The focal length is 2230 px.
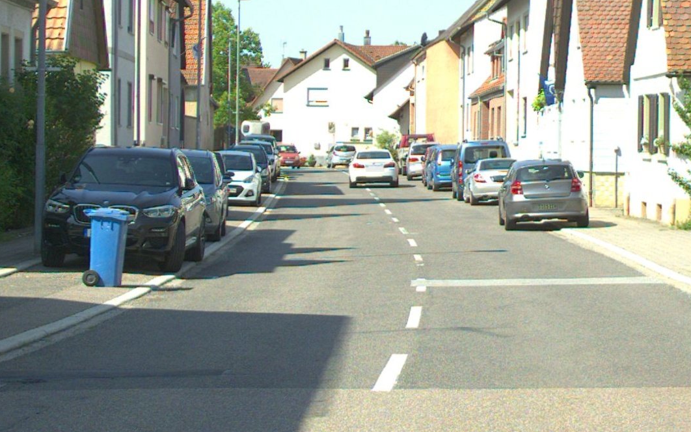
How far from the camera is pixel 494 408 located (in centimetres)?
1412

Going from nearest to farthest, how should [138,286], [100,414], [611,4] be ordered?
[100,414] → [138,286] → [611,4]

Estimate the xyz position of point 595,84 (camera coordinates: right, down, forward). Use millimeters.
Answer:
(7103, -3737, 63280)

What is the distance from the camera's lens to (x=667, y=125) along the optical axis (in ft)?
164

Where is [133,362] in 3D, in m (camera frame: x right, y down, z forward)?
(-1.65, 1.13, 17.42)

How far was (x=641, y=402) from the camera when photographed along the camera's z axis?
14.4m

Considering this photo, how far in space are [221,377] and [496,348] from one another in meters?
3.75

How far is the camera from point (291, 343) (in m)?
19.4

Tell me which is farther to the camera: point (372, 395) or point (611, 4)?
point (611, 4)

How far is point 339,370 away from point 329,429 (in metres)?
3.78

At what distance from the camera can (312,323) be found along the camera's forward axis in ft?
72.5

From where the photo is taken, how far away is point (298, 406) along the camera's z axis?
14068 mm

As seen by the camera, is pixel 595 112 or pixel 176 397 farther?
pixel 595 112

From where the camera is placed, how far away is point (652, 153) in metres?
51.3

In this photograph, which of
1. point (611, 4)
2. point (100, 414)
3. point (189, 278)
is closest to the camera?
point (100, 414)

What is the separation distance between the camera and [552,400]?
14.5 m

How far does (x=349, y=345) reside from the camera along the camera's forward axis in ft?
63.5

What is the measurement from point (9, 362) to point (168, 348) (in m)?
1.97

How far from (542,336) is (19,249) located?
15.1 m

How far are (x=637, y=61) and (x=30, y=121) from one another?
79.5 feet

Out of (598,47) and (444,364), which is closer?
(444,364)

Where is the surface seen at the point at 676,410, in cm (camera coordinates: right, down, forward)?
(207, 121, 1389)

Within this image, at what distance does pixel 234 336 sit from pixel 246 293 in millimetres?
6838
